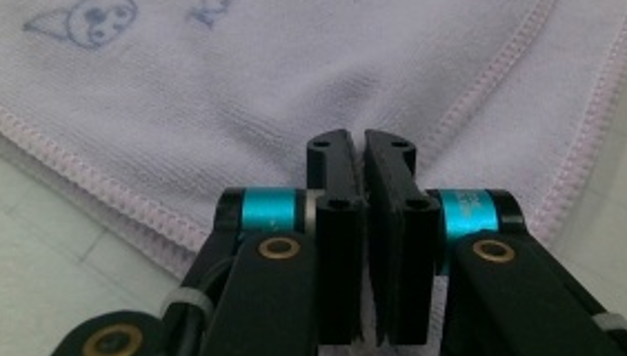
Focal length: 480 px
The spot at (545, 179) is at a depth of 4 inches.
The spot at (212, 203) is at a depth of 4 inches.
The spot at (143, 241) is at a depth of 4 inches.
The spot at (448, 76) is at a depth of 5 inches.
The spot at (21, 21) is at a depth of 5 inches.
